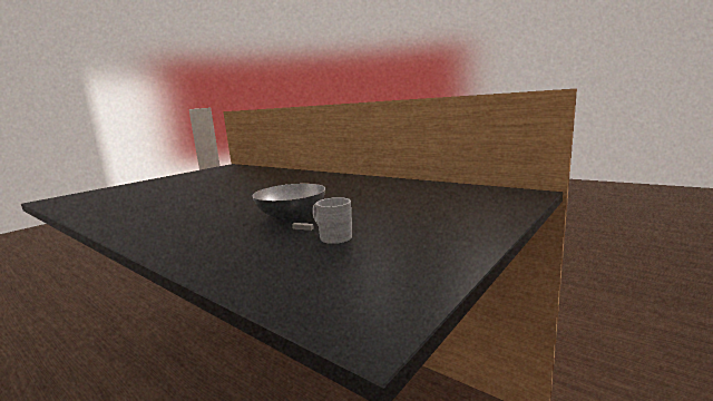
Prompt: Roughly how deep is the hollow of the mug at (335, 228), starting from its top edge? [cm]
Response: 7.3 centimeters

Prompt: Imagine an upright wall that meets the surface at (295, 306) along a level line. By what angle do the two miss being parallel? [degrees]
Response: 90°

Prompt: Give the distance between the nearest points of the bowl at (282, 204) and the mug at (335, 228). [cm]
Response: 6.8 centimeters

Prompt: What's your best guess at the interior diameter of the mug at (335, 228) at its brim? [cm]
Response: 6.7 centimeters

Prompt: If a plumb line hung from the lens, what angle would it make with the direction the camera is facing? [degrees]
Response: 75°

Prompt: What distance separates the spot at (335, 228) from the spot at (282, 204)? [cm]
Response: 19.7 centimeters

